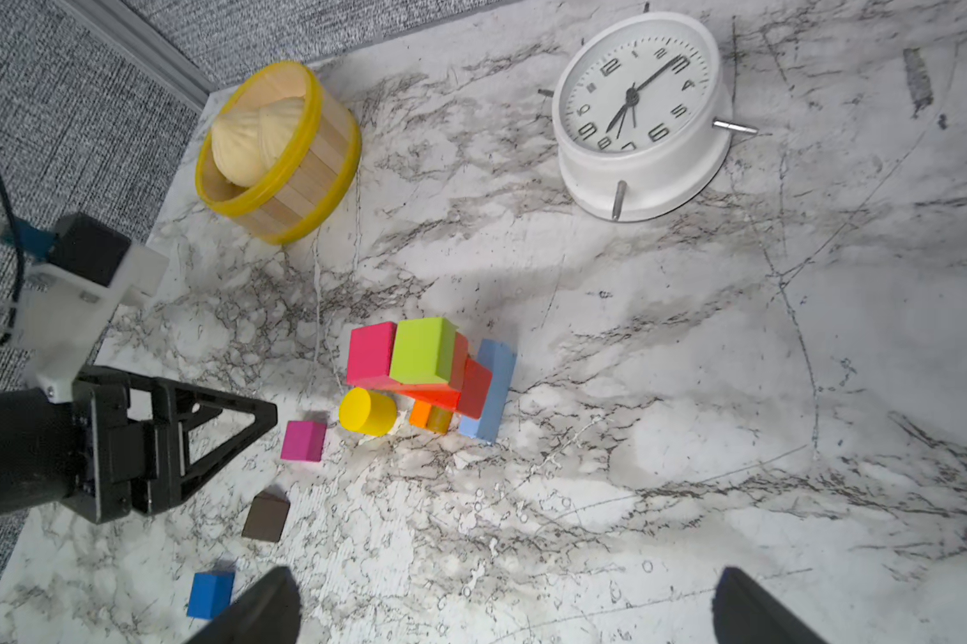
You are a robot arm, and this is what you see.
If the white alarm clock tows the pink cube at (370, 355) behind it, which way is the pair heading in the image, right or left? Right
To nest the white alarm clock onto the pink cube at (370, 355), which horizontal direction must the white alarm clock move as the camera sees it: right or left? Left
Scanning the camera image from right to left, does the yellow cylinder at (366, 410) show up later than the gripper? Yes
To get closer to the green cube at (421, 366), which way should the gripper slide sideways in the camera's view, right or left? Left
